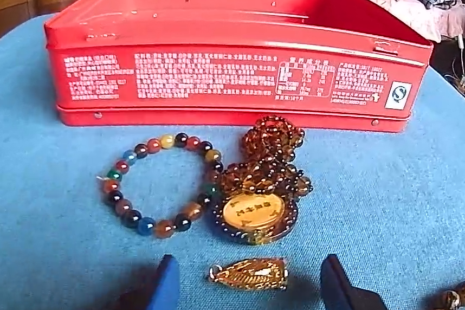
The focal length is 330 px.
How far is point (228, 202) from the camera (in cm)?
14.9
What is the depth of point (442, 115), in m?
0.257
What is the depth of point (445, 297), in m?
0.120
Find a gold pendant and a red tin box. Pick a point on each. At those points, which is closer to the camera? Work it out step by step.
Gold pendant: pixel (263, 272), depth ≈ 12.1 cm
Red tin box: pixel (188, 45), depth ≈ 16.8 cm
Depths: 12.1 < 16.8
Closer to the camera: gold pendant
